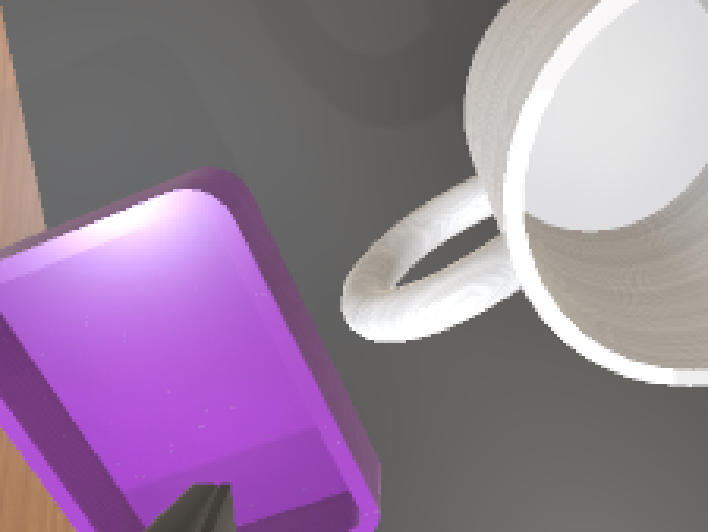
which is deeper the spot at (278, 435) or the mug @ (690, 158)
a: the spot at (278, 435)
b: the mug @ (690, 158)
Answer: a
How far does the camera sit from the spot at (706, 174)?
a: 188 mm
b: 109 mm
Answer: a
Check: the tray @ (168, 373) nearer than 410 mm to camera?
a: No
b: Yes
Answer: b
How far is the spot at (376, 111) from where the picture was taken?
a: 197 mm
b: 355 mm
Answer: a
